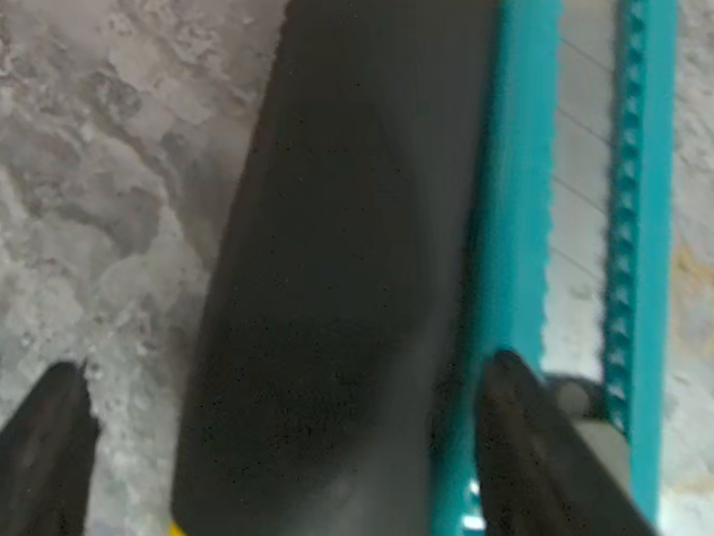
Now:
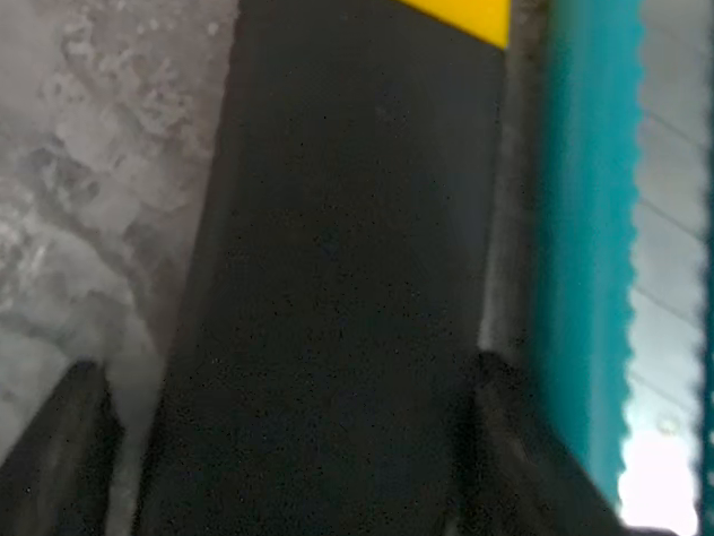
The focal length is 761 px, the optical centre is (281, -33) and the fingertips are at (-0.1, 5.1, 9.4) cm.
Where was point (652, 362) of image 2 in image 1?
[567, 238]
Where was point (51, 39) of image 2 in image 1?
out of view
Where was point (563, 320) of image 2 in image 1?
[496, 198]
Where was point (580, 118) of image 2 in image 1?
[515, 43]
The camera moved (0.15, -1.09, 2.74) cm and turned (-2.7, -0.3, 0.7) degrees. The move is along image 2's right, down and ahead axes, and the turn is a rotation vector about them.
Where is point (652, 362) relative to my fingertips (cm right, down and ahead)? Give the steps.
In image 1: (567, 238)
Lens distortion: small
Corrected for the turn = (567, 238) rotated by (2.7, 0.3, -0.7) degrees = (570, 195)
Disparity in y = 195 - 362 = -167 px
Pixels from centre = 195 - (-33) = 228 px
Depth = (focal length * move down - pixels from centre * move ahead) / disparity = (761 * (-1.09) - 228 * 2.74) / (-167) = (-829.49 - 624.72) / (-167) = -1454.21 / (-167) = 8.7 cm
Right of the camera ~ 4.3 cm
Down from the camera ~ 4.2 cm
From the fingertips = (right, down, depth) - fingertips = (4.3, 4.2, 8.7) - (-0.1, 5.1, 9.4) = (4.4, -0.9, -0.7) cm
Is that point where the fingertips would close? maybe
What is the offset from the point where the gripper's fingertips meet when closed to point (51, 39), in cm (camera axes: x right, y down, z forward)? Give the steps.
In image 1: out of view, so can't triangulate
Estimated depth ~ 9.5 cm
Right of the camera = (x - centre x) * depth / focal length = (51 - 281) * 9.5 / 761 = -2.9 cm
Down from the camera = (y - centre y) * depth / focal length = (39 - (-33)) * 9.5 / 761 = 0.9 cm
From the fingertips = (right, down, depth) - fingertips = (-2.9, 0.9, 9.5) - (-0.1, 5.1, 9.4) = (-2.8, -4.2, 0.1) cm
Is that point where the fingertips would close? no
